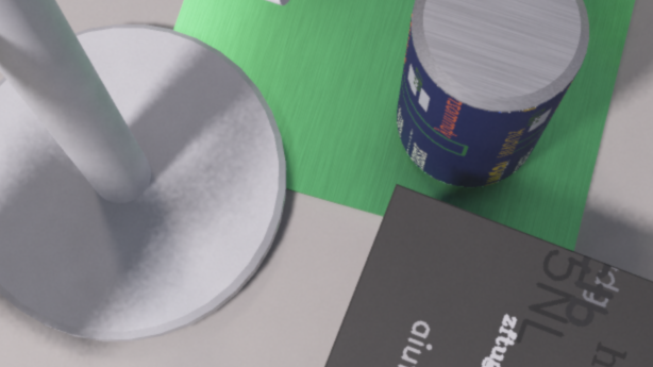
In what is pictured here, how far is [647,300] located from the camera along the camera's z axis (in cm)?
44.1

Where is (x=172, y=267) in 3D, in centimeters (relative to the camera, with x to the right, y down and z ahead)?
(-6.6, 3.6, 52.5)

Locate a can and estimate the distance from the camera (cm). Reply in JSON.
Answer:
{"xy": [487, 62], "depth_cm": 43.3}

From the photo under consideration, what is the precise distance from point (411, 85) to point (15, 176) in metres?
0.184

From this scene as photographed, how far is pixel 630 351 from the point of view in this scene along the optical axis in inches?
17.17

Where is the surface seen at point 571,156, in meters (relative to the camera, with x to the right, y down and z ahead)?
(0.113, -0.012, 0.551)

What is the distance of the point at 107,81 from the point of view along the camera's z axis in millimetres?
547

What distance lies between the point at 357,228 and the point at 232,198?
5.9cm

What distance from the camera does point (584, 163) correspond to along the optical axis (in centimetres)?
55.0

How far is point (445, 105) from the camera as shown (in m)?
0.448

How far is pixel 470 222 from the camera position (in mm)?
448

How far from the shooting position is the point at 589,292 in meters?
0.442

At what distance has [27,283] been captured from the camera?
0.524m
